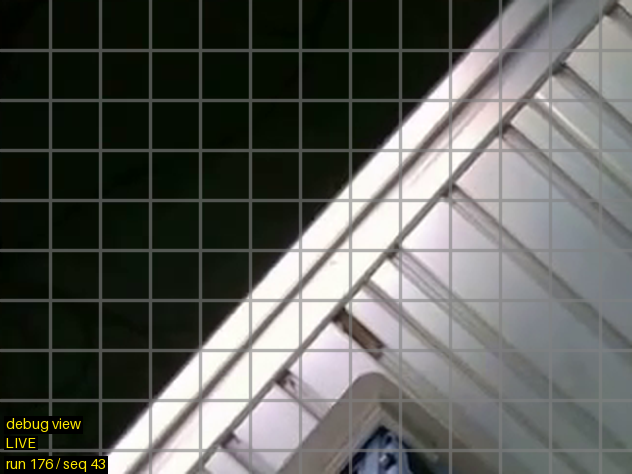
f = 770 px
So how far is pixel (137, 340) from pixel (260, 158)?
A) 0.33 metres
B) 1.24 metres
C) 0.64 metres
A) 0.33 metres
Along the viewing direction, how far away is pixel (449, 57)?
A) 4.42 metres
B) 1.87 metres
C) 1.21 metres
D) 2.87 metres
C) 1.21 metres
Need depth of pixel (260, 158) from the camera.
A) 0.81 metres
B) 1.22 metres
B) 1.22 metres
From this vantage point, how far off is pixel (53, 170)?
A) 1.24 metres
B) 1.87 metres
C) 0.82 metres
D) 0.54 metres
A) 1.24 metres
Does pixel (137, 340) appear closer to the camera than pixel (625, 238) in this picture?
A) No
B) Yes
A) No
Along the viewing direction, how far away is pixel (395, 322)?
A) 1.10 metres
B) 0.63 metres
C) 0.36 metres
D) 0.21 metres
C) 0.36 metres
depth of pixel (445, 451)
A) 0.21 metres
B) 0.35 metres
B) 0.35 metres
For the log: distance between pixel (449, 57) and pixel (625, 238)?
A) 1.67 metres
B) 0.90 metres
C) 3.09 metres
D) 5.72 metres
B) 0.90 metres
